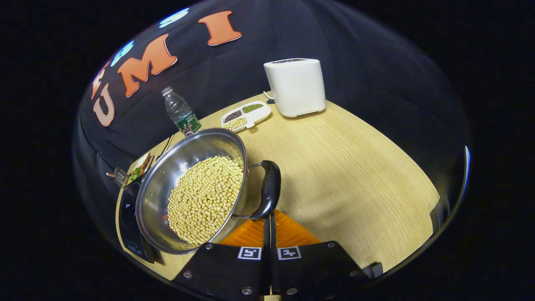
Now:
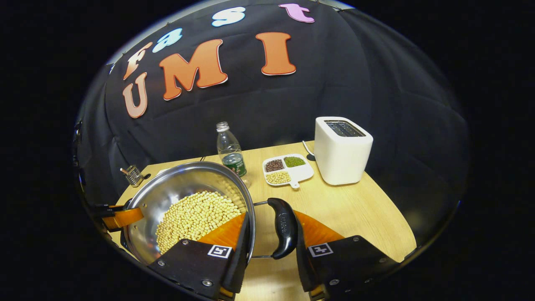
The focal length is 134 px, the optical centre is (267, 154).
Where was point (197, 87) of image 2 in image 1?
[152, 75]
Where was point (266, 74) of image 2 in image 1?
[213, 45]
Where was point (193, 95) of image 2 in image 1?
[150, 83]
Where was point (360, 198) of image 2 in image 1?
[329, 126]
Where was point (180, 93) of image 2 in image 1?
[138, 86]
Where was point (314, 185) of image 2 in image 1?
[273, 122]
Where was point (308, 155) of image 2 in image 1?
[268, 100]
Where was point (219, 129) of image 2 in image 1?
[163, 94]
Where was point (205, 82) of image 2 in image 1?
[157, 69]
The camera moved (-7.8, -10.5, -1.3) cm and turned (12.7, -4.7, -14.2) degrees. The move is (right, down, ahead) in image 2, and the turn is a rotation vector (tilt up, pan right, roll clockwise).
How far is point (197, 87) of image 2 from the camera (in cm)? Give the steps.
Same point in image 1: (152, 75)
Lens distortion: too large to triangulate
Depth by eye ≈ 47.2 cm
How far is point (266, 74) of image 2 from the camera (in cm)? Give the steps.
Same point in image 1: (213, 45)
Lens distortion: too large to triangulate
Depth by eye ≈ 50.3 cm
